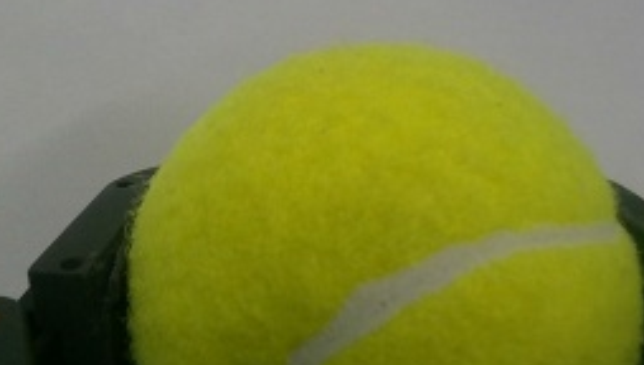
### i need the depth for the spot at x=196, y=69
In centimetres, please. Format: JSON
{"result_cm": 12.5}

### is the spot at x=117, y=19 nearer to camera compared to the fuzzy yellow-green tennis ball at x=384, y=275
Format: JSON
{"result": false}

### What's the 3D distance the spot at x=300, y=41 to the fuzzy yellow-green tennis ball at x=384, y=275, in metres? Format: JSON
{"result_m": 0.104}

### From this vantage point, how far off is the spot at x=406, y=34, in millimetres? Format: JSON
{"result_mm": 145}

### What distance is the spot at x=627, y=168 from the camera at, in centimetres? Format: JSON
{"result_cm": 14.6}

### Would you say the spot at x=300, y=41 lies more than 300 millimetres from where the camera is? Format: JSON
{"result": false}

